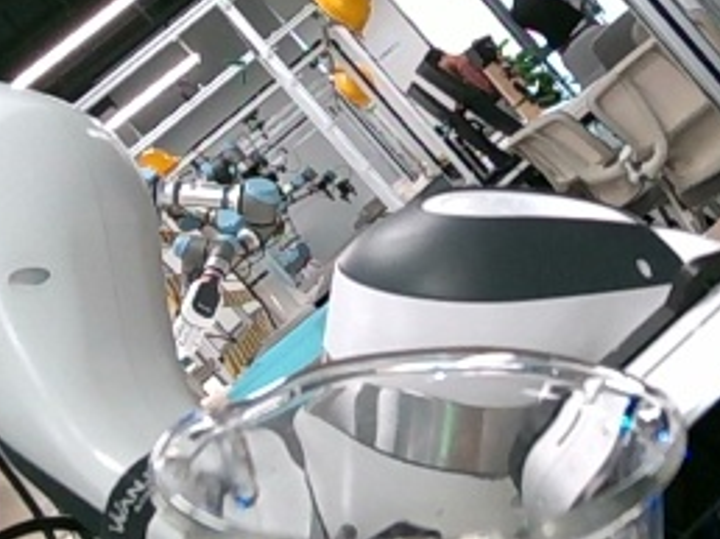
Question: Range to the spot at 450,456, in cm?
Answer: 14.2 cm.

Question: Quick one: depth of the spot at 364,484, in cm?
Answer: 14.1 cm.

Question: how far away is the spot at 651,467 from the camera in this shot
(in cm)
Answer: 10.7 cm.

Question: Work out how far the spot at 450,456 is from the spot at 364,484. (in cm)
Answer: 1.1 cm.

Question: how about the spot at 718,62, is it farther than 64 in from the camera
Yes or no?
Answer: No.

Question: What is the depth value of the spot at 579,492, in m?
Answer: 0.127 m.

